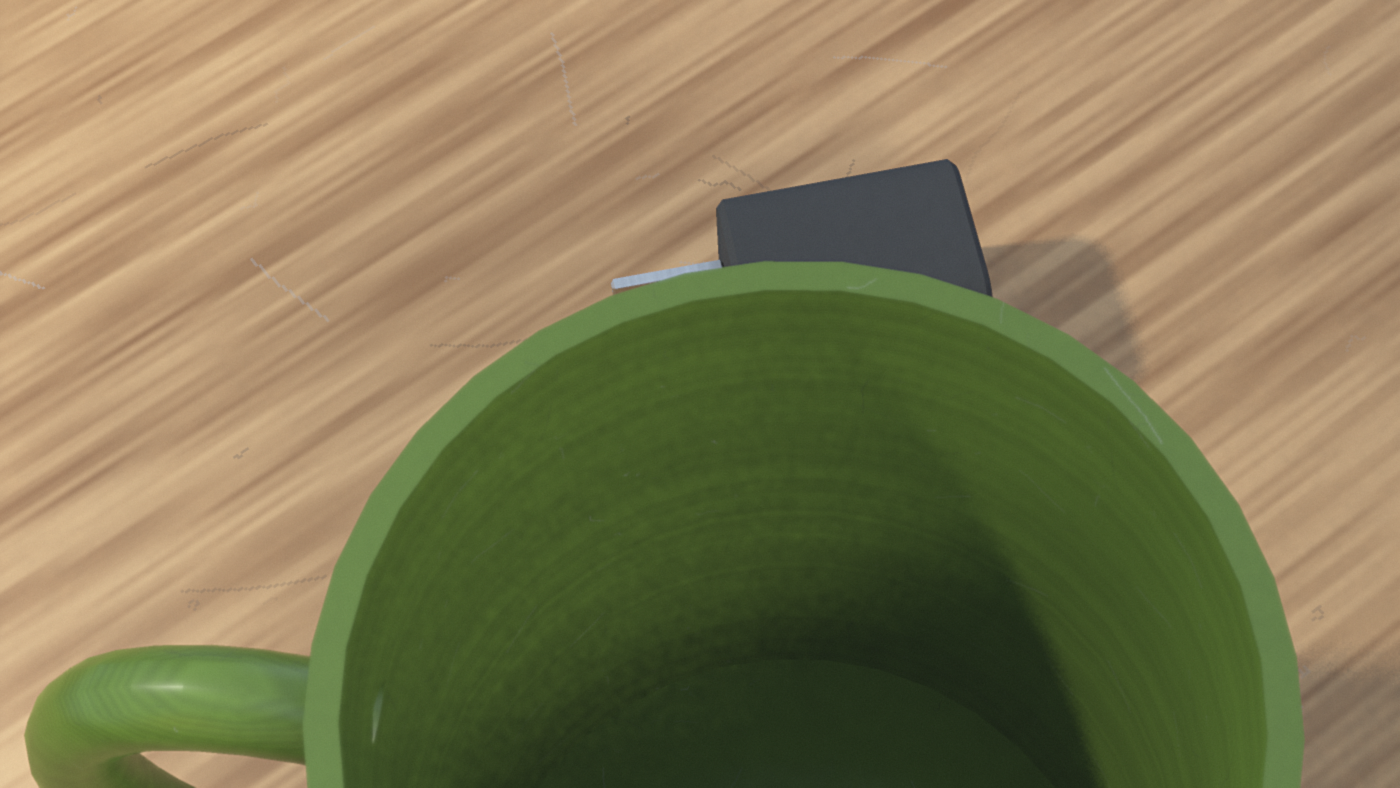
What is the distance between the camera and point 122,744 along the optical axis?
21.7 cm

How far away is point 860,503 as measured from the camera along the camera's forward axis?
10.06 inches

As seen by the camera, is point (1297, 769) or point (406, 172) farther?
point (406, 172)

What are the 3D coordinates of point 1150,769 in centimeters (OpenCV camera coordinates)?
(4.8, 4.0, 24.9)

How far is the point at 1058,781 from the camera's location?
28.9 cm

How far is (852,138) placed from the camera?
1.117 ft

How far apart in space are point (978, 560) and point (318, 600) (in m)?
0.097

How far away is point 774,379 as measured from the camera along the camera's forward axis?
0.759ft

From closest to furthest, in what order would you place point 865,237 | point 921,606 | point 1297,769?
point 1297,769
point 921,606
point 865,237

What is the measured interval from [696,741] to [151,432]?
88mm

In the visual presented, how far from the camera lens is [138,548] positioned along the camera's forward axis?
0.315 meters

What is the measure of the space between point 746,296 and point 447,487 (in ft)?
0.106

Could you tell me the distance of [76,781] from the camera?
23.0cm

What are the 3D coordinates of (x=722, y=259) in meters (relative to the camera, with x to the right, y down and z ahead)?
(0.003, -0.018, 0.313)

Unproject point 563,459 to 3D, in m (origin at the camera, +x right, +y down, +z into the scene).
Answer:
(-0.013, 0.006, 0.231)

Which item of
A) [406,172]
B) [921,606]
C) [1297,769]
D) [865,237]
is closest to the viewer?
[1297,769]

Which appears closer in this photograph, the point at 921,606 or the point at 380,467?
the point at 921,606

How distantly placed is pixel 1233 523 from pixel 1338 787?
0.104 metres

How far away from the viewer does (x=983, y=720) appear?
0.970 ft

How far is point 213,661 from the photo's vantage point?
0.703 ft

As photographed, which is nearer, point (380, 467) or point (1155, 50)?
point (380, 467)

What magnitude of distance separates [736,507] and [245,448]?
0.302ft

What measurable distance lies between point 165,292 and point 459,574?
0.120 m
